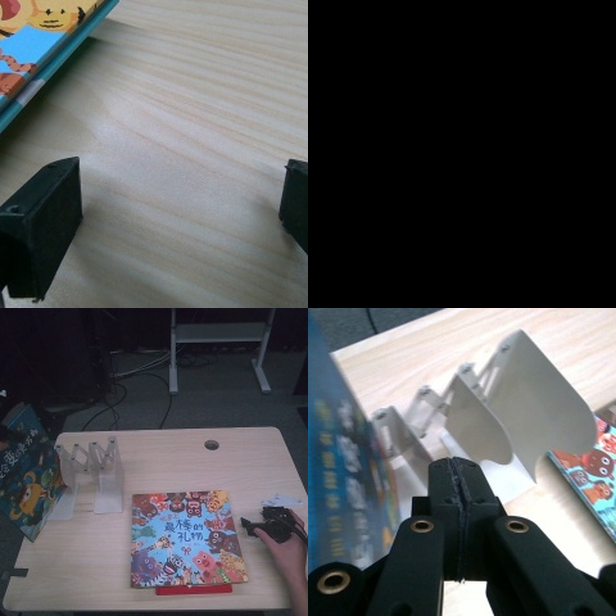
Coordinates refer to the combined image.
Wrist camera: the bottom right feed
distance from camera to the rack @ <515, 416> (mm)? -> approx. 376 mm
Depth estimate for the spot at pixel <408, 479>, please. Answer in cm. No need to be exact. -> approx. 39 cm
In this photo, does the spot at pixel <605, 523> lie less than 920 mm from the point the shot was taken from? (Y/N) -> Y
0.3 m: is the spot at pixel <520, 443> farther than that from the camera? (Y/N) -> Y
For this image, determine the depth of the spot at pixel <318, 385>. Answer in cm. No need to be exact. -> approx. 13 cm
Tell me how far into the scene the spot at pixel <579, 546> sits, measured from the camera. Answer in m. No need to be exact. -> approx. 0.40 m
